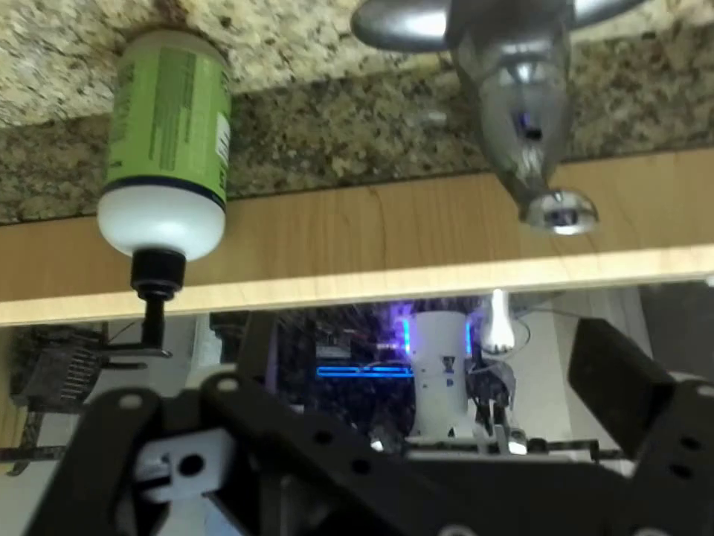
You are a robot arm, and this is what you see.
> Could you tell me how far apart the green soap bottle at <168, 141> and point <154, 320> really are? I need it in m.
0.091 m.
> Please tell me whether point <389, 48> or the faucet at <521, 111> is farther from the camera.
Point <389, 48>.
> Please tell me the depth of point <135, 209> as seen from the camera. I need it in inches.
10.4 in.
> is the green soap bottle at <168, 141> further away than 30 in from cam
No.
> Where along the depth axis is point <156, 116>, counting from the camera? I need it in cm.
27.7 cm.
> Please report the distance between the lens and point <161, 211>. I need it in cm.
26.7 cm.
